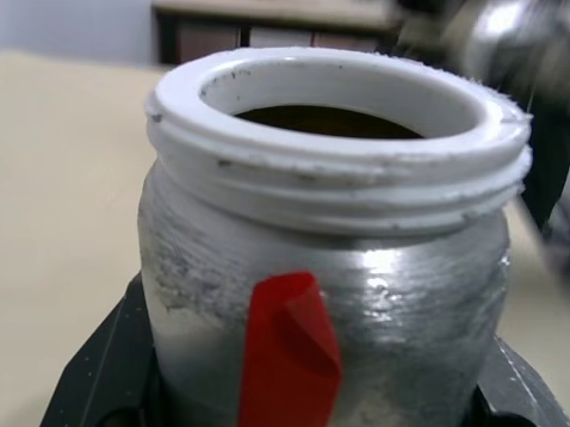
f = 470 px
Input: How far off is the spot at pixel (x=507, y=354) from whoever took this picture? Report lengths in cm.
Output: Roughly 7.0 cm from the viewpoint.
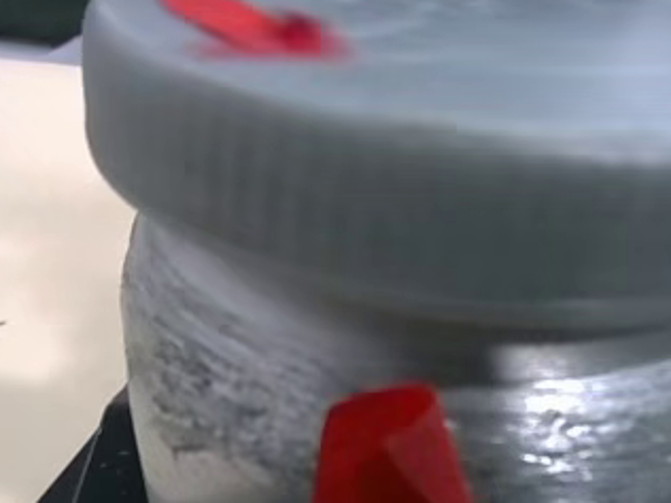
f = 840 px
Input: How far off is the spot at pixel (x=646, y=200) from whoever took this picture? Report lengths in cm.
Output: Roughly 5.1 cm from the viewpoint.
